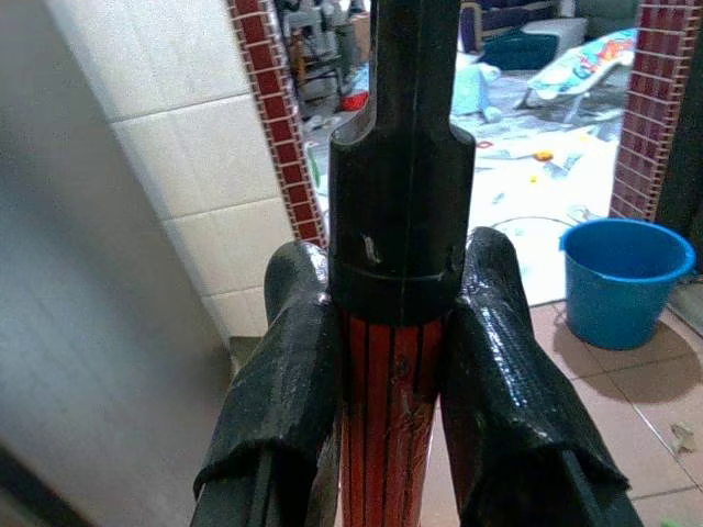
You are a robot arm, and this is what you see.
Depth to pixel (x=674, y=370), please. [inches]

40.3 inches

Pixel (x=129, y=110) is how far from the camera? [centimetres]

91.8 centimetres

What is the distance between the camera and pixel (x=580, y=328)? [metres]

1.130 metres

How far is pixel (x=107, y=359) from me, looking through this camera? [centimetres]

66.4 centimetres

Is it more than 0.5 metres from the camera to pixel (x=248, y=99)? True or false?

true

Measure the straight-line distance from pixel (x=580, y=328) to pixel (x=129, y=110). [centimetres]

115.7 centimetres

